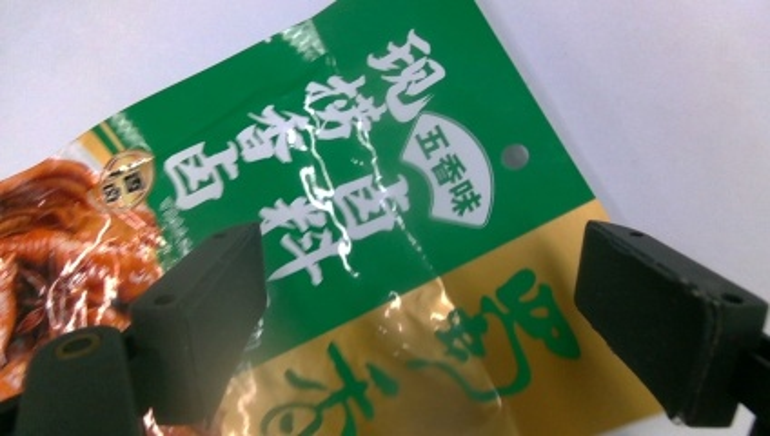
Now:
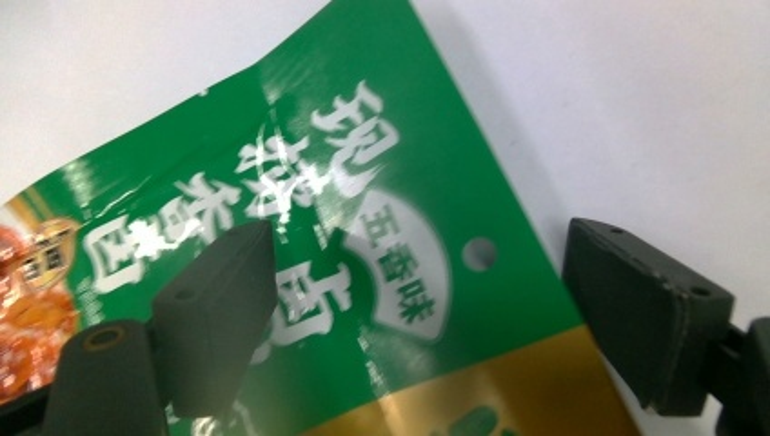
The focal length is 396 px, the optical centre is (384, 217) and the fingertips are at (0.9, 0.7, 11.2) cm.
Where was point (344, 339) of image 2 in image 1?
[406, 234]
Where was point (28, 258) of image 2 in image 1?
[104, 186]
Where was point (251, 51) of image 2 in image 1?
[299, 11]
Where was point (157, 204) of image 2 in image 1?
[232, 132]
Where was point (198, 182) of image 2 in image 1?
[270, 113]
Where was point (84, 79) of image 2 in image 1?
[135, 34]
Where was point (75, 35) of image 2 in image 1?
out of view
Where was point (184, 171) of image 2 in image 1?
[254, 105]
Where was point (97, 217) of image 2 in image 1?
[173, 145]
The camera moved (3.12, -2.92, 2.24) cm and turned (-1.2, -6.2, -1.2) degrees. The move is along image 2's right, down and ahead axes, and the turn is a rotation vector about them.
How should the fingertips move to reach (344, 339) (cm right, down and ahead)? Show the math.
In image 1: (406, 234)
Lens distortion: small
With the camera's turn undone = (406, 234) rotated by (1.2, 6.2, 1.2) degrees = (449, 227)
Disparity in y = 227 - 339 = -112 px
Pixels from centre = 227 - 217 = 10 px
Depth = (focal length * move down - pixels from centre * move ahead) / disparity = (396 * (-2.92) - 10 * 2.24) / (-112) = (-1156.32 - 22.4) / (-112) = -1178.72 / (-112) = 10.5 cm
Right of the camera = (x - centre x) * depth / focal length = (344 - 384) * 10.5 / 396 = -1.1 cm
Down from the camera = (y - centre y) * depth / focal length = (339 - 217) * 10.5 / 396 = 3.2 cm
From the fingertips = (right, down, depth) - fingertips = (-1.1, 3.2, 10.5) - (0.9, 0.7, 11.2) = (-2.0, 2.5, -0.7) cm
Would closing now pinch that exact spot? no
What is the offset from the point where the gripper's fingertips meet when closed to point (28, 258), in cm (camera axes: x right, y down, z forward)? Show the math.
In image 1: (104, 186)
Lens distortion: small
With the camera's turn undone = (104, 186) rotated by (1.2, 6.2, 1.2) degrees = (164, 175)
Disparity in x = 164 - 28 = 136 px
Pixels from centre = 164 - 384 = -220 px
Depth = (focal length * move right - pixels from centre * move ahead) / disparity = (396 * 3.12 - (-220) * 2.24) / 136 = (1235.52 - (-492.8)) / 136 = 1728.32 / 136 = 12.7 cm
Right of the camera = (x - centre x) * depth / focal length = (28 - 384) * 12.7 / 396 = -11.4 cm
Down from the camera = (y - centre y) * depth / focal length = (258 - 217) * 12.7 / 396 = 1.3 cm
From the fingertips = (right, down, depth) - fingertips = (-11.4, 1.3, 12.7) - (0.9, 0.7, 11.2) = (-12.3, 0.6, 1.5) cm
Would closing now pinch that exact spot? no
